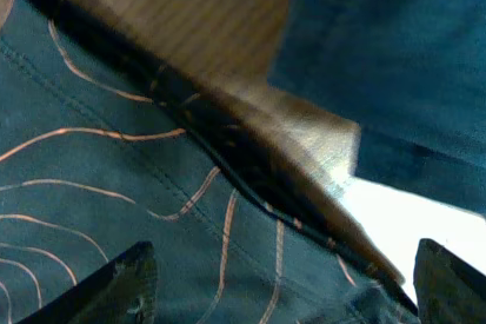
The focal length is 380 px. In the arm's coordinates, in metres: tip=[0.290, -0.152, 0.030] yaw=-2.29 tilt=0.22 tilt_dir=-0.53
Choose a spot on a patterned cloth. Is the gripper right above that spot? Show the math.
Patterned cloth: at (80, 172)
Spot straight below the gripper: (287, 203)
Offset right in the image ≈ -0.077 m
Offset up in the image ≈ 0.010 m
Image right, in the arm's axes = (cos(yaw), sin(yaw)) = (cos(-2.29), sin(-2.29)) = (-0.659, -0.752)
Image up, in the arm's axes = (-sin(yaw), cos(yaw)) = (0.752, -0.659)
Move = offset right × image right + offset up × image up = -0.077 × (-0.659, -0.752) + 0.010 × (0.752, -0.659) = (0.058, 0.051) m
Target = tip + move = (0.290, -0.152) + (0.058, 0.051) = (0.348, -0.101) m
Length of the move = √(0.058² + 0.051²) = 0.077 m
Lined up (within 0.02 m)? 0.077 ≥ 0.02, so no
